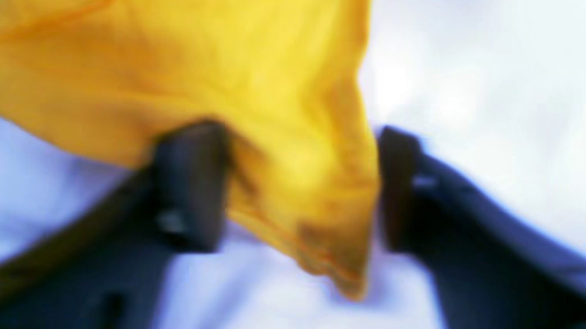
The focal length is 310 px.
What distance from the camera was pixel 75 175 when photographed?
5.96 inches

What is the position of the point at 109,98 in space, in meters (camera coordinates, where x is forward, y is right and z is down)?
(0.121, -0.072, -0.026)

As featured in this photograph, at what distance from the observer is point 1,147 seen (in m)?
0.153

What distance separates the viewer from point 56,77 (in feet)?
0.401

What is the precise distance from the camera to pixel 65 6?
0.117m

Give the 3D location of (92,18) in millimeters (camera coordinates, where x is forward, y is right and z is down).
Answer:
(117, -77, -56)

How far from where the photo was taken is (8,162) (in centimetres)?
15.4

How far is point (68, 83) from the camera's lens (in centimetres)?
12.2

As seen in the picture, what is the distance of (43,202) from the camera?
155 millimetres

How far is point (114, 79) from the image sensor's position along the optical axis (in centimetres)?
12.1

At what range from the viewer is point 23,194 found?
155 mm

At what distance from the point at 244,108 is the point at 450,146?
0.085m

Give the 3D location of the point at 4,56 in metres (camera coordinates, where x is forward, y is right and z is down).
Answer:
(0.122, -0.116, -0.043)
